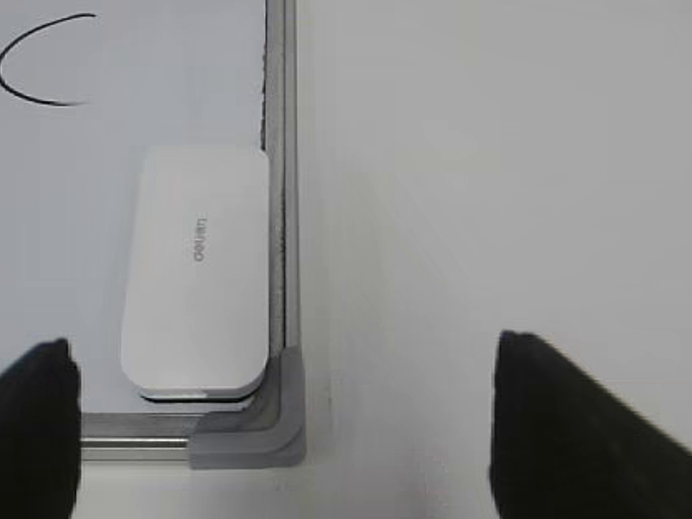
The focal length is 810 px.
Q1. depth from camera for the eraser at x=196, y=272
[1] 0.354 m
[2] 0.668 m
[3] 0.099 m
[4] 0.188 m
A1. 1

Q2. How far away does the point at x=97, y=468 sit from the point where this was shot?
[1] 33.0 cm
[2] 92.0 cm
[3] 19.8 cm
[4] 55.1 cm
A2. 1

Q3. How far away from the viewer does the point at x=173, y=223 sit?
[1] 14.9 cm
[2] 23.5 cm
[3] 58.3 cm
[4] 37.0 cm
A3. 4

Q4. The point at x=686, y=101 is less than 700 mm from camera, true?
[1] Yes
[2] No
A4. 1

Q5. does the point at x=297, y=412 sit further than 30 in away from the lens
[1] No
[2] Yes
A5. 1

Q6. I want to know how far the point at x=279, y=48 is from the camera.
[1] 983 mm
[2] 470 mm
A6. 2

